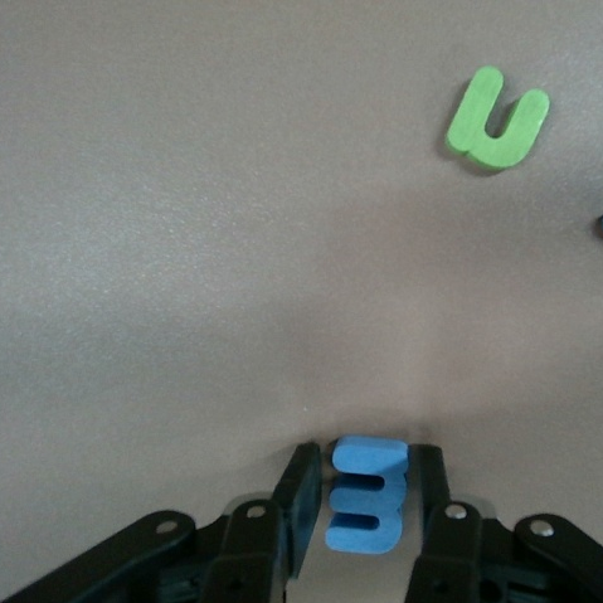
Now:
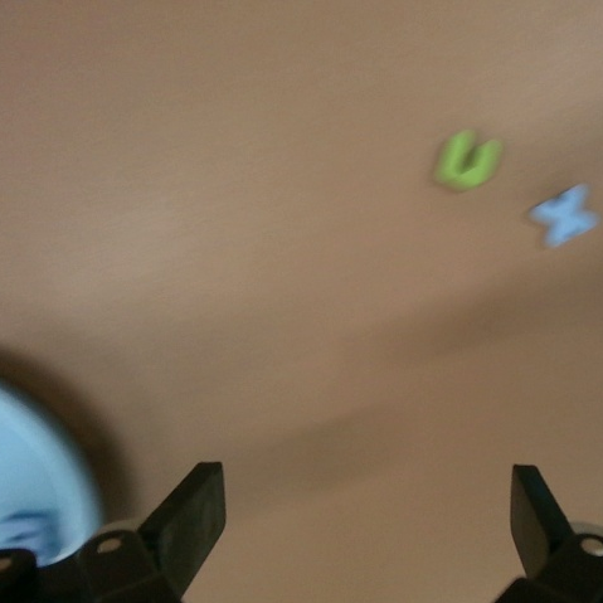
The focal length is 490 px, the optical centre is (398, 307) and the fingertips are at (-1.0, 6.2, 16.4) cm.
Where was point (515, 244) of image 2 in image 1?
[579, 273]
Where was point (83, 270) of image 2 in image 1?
out of view
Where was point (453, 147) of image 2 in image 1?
[476, 92]
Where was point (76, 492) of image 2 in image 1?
out of view
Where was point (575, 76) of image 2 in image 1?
out of view
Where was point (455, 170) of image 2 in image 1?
[476, 133]
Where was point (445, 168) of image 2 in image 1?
[458, 127]
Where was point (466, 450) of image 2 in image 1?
out of view
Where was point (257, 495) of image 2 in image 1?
out of view
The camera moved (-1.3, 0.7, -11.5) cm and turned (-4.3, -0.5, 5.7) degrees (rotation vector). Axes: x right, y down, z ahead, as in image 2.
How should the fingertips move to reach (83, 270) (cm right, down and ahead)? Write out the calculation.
In image 1: out of view, so can't triangulate
Depth ≈ 26.2 cm
Right of the camera ≈ -17.0 cm
Down from the camera ≈ -2.0 cm
Offset = (right, down, depth) − fingertips = (-17.0, -2.0, 26.2) − (-1.0, 6.2, 16.4) = (-16.0, -8.2, 9.8) cm
Between the fingers? no
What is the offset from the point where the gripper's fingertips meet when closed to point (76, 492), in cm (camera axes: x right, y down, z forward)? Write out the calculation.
In image 1: out of view, so can't triangulate
Depth ≈ 26.5 cm
Right of the camera ≈ -17.6 cm
Down from the camera ≈ 10.2 cm
Offset = (right, down, depth) − fingertips = (-17.6, 10.2, 26.5) − (-1.0, 6.2, 16.4) = (-16.6, 4.0, 10.1) cm
Between the fingers? no
